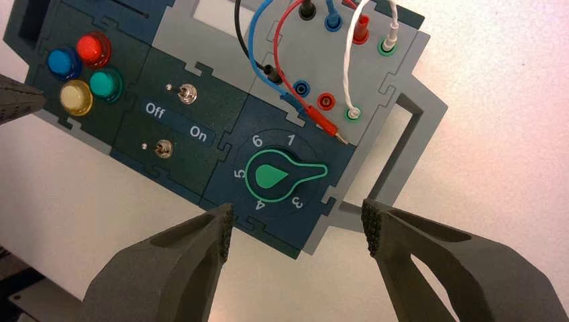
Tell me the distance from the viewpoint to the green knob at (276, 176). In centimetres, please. 21.5
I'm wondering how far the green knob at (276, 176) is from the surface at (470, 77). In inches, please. 8.0
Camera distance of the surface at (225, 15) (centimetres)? 23.2
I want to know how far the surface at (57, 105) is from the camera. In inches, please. 10.5
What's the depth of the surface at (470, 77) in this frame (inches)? 10.3
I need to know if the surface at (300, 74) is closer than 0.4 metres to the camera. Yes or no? yes
